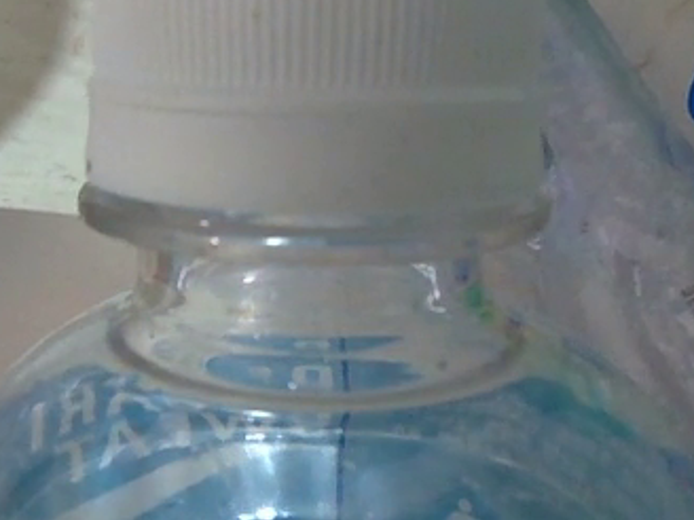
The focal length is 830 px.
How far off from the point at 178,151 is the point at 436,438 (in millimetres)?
36

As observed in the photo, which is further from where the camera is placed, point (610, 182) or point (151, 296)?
point (610, 182)

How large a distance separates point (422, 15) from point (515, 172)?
20mm

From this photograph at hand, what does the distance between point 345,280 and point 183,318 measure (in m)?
0.017

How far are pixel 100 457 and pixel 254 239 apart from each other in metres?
0.024

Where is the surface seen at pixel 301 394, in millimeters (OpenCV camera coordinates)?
(-4, 12, 79)

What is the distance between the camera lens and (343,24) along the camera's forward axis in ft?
0.243

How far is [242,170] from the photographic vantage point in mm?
78

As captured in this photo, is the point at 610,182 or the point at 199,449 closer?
the point at 199,449

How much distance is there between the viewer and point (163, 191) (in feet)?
0.267

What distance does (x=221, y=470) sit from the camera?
74 mm

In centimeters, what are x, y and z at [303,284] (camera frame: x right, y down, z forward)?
(-0.4, 0.2, 8.1)

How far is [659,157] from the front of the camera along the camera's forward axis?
0.680 feet

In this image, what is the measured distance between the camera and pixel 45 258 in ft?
1.412

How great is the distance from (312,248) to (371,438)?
18 mm

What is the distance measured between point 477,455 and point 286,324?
0.022 meters

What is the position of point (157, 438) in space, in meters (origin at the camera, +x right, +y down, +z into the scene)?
(-0.017, 0.016, 0.076)

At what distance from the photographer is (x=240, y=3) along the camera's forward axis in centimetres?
7.4

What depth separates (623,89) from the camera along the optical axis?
0.724 feet

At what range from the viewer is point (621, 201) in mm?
203
